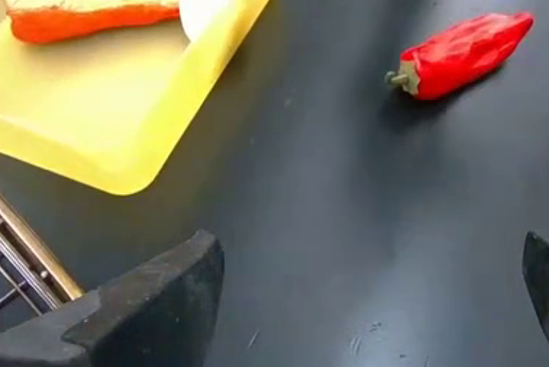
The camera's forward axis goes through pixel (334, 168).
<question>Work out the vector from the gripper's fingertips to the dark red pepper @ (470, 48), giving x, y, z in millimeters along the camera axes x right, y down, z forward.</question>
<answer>(91, -108, 238)</answer>
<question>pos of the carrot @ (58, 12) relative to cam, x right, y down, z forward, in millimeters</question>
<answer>(-190, -107, 321)</answer>
